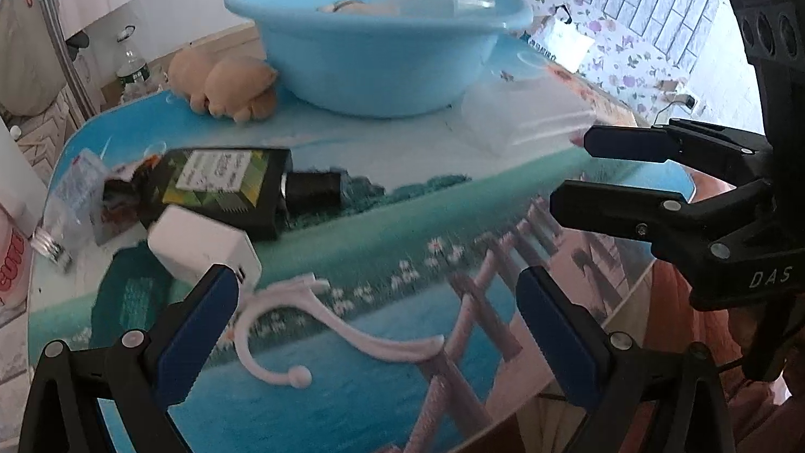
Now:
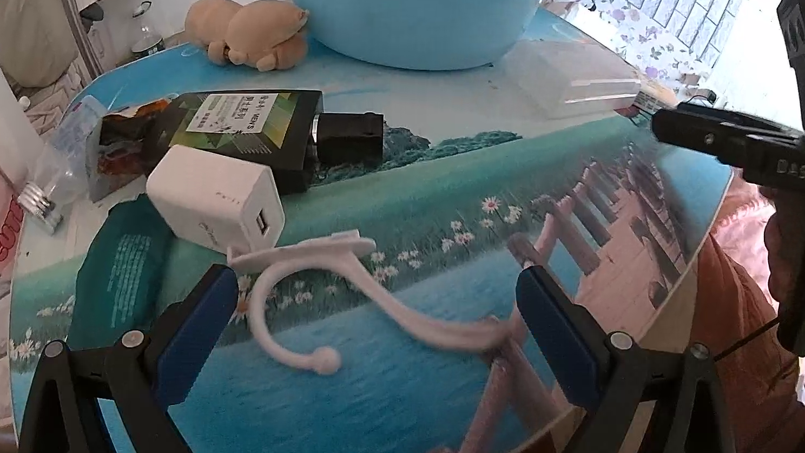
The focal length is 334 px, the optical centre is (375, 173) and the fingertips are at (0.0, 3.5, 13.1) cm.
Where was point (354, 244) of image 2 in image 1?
[313, 286]
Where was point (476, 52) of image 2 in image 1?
[433, 99]
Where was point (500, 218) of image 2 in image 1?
[443, 257]
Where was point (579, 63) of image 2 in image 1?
[530, 103]
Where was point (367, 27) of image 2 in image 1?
[331, 84]
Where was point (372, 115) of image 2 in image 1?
[332, 174]
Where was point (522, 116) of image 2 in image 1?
[473, 158]
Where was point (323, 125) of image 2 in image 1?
[290, 183]
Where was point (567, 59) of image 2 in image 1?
[518, 100]
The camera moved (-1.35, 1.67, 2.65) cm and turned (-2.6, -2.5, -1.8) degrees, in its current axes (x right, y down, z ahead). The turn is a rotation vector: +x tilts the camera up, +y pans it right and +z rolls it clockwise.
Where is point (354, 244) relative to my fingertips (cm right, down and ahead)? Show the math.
Match in image 1: (313, 286)
Lens distortion: too large to triangulate
Depth by eye ≈ 11.9 cm
Right of the camera = (x − centre x) × depth / focal length = (354 − 375) × 11.9 / 334 = -0.7 cm
Down from the camera = (y − centre y) × depth / focal length = (244 − 173) × 11.9 / 334 = 2.5 cm
Offset = (right, down, depth) − fingertips = (-0.7, 2.5, 11.9) − (0.0, 3.5, 13.1) = (-0.7, -1.0, -1.2) cm
If I closed now, would that point be between the fingertips? maybe
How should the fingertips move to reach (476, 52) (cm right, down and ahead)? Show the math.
Match in image 1: (433, 99)
Lens distortion: too large to triangulate
Depth by eye ≈ 19.5 cm
Right of the camera ≈ 6.5 cm
Down from the camera ≈ -7.6 cm
Offset = (right, down, depth) − fingertips = (6.5, -7.6, 19.5) − (0.0, 3.5, 13.1) = (6.5, -11.1, 6.4) cm
If I closed now, would that point be between the fingertips? no
